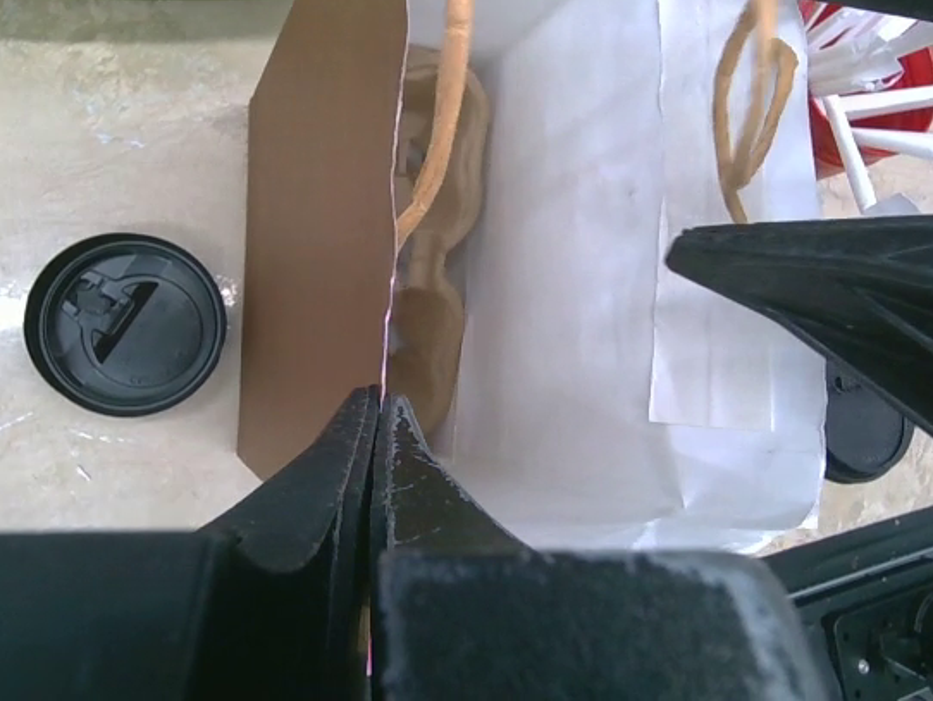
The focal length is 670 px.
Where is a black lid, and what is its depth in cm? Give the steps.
Location: (124, 317)
Edges: (125, 235), (125, 415)
Size in the image = 415 − 235 = 180 px
Actual size ≈ 9.3 cm
Distance from the camera = focal length × actual size / size in the image = 670 × 9.3 / 180 = 34.6 cm
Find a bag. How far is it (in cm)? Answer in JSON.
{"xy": [634, 412], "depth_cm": 23.7}
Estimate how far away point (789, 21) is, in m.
0.19
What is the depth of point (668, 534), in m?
0.21
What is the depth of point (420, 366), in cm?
36.7
